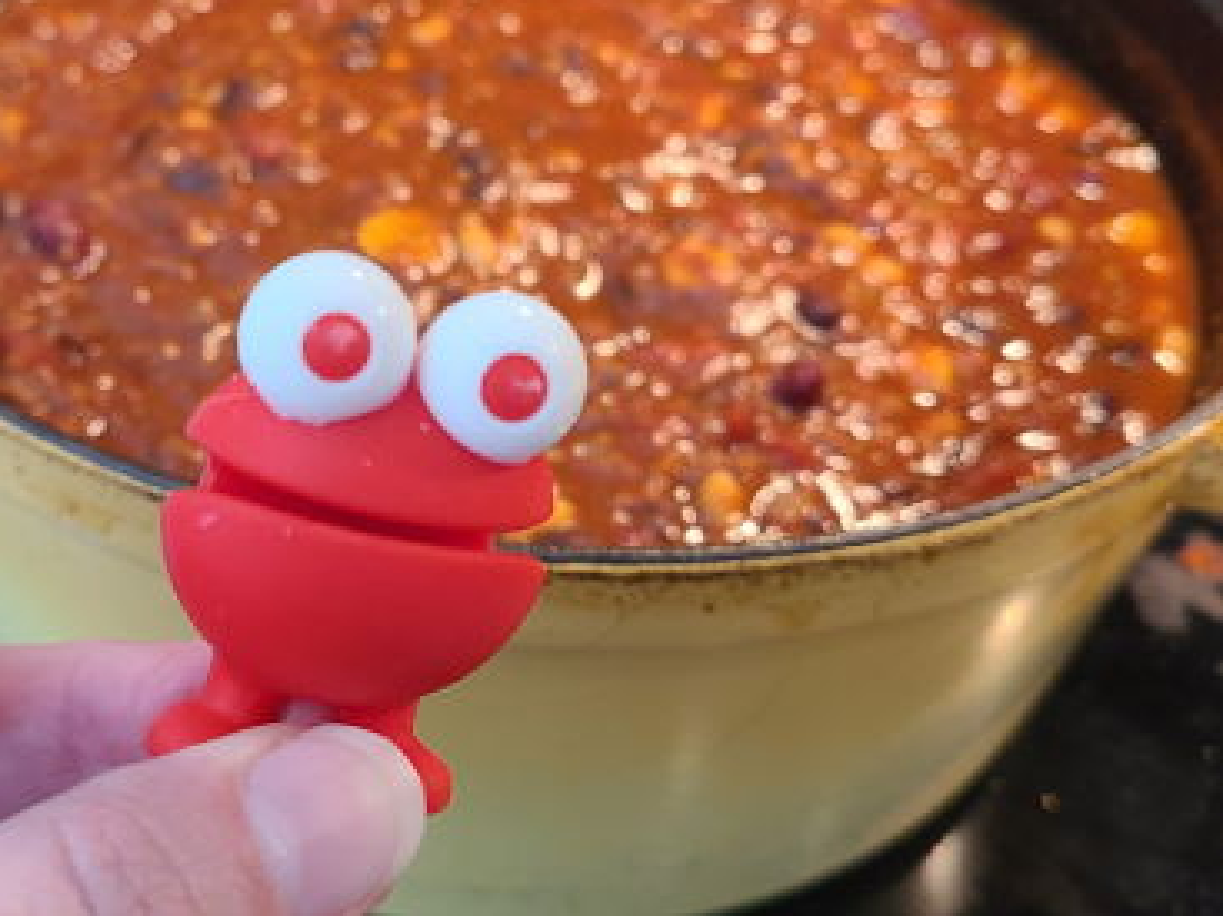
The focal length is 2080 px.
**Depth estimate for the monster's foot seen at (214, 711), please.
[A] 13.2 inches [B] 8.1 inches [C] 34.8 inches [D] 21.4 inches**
B

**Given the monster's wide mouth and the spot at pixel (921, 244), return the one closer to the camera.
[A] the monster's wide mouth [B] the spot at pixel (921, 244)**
A

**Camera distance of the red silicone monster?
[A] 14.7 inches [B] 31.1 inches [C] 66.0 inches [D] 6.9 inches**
D

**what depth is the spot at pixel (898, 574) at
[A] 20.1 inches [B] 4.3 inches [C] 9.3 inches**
C

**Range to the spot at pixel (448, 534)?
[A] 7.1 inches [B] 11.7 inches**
A

